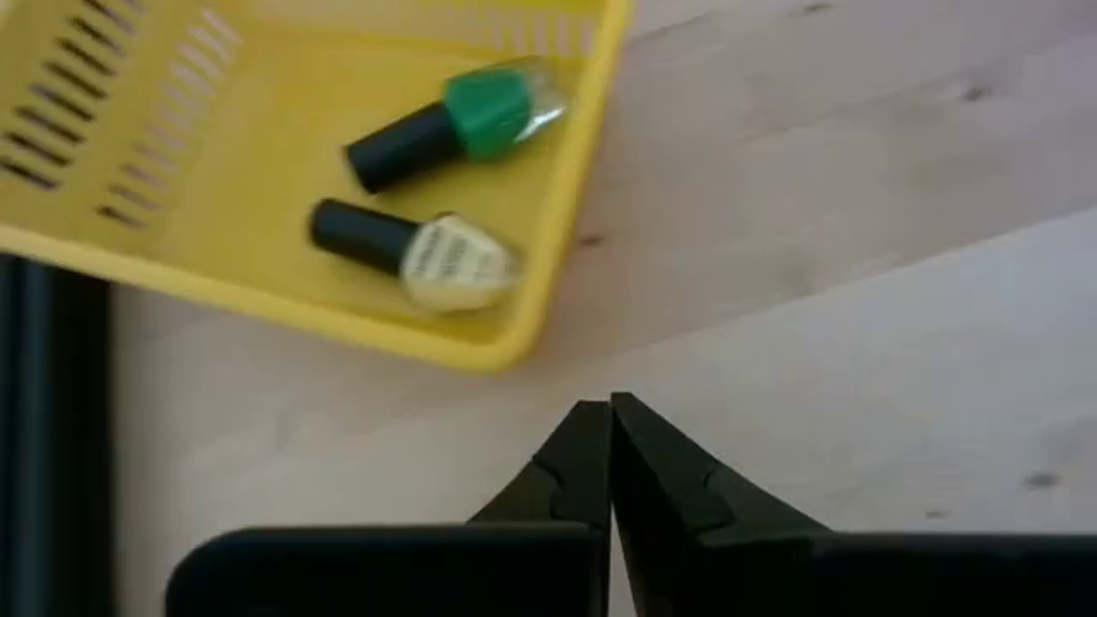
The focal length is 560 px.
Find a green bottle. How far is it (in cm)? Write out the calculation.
Location: (449, 124)
Edge pixels: (349, 157), (558, 91)
Size in pixels = sqrt((558 - 349)**2 + (157 - 91)**2) = 219 px
Real size ~ 6.4 cm
Distance from the camera = focal length * real size / size in pixels = 560 * 6.4 / 219 = 16.4 cm
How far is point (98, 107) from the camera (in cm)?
16.0
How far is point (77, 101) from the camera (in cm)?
15.5
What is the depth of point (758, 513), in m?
0.061
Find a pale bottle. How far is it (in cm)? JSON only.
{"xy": [412, 251], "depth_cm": 14.7}
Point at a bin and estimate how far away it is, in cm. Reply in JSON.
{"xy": [103, 103], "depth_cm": 16.1}
